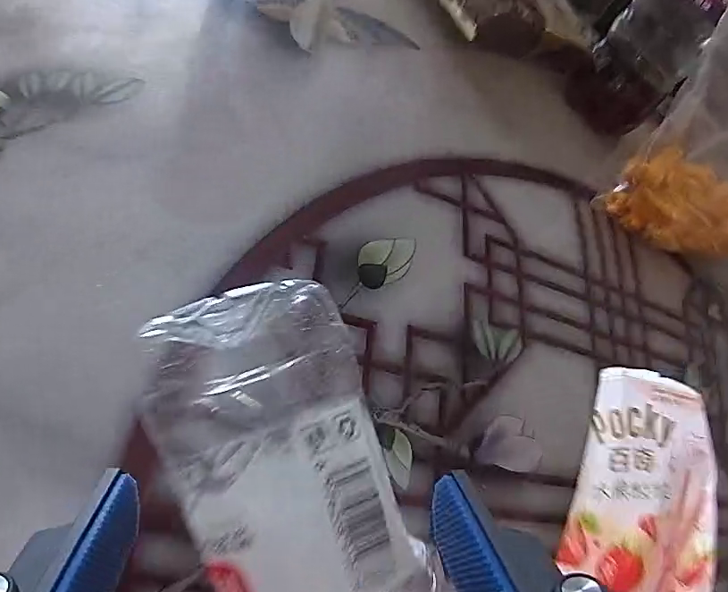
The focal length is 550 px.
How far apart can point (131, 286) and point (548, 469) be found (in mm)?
183

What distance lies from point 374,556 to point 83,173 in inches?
7.02

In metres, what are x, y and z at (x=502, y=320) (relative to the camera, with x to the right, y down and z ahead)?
(0.063, 0.010, 0.242)

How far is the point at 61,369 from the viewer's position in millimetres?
163

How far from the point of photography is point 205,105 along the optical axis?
0.235 m

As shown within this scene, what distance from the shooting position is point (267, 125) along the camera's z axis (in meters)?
0.242

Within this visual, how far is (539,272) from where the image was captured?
0.265 meters

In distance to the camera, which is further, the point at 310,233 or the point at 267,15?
the point at 267,15

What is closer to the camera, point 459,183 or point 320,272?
point 320,272

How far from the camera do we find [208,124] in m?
0.230

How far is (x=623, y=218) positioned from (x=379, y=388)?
20.6 cm

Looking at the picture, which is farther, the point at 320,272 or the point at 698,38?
the point at 698,38

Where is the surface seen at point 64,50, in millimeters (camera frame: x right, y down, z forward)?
(-141, -125, 222)

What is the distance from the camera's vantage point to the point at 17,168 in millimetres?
187

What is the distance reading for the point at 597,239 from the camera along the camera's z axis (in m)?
0.298

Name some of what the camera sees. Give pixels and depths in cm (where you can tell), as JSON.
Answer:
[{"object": "dark bottle", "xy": [670, 1], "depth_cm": 26.4}, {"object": "crushed clear plastic bottle", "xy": [295, 509]}]

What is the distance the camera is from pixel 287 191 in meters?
0.229

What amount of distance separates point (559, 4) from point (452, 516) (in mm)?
395
